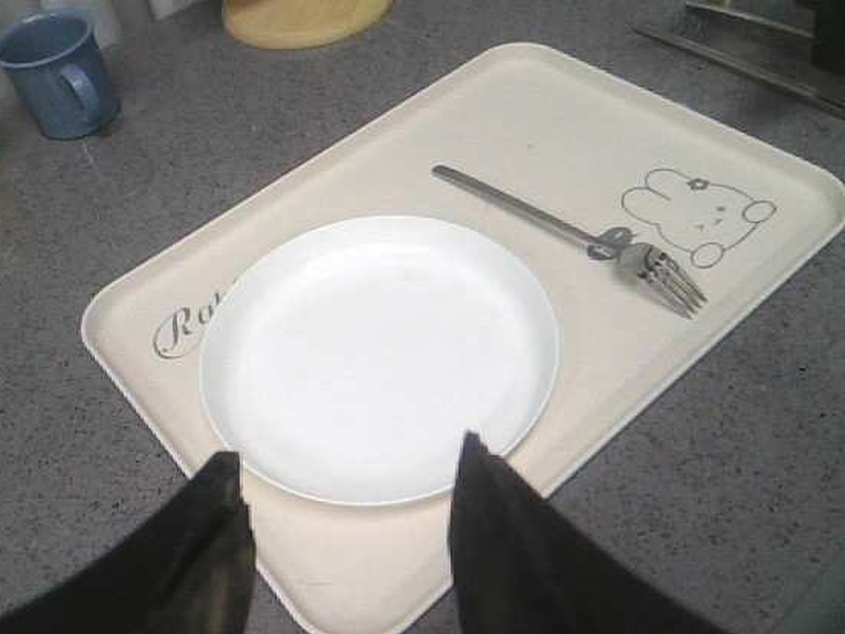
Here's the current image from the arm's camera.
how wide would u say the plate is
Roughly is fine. Close to 7 inches.
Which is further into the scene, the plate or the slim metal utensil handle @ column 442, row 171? The slim metal utensil handle is deeper.
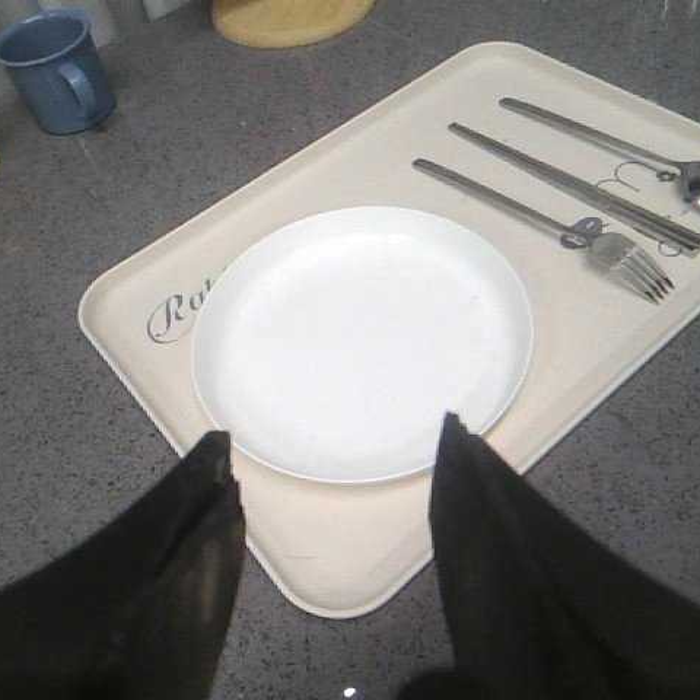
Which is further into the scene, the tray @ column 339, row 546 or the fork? The fork is deeper.
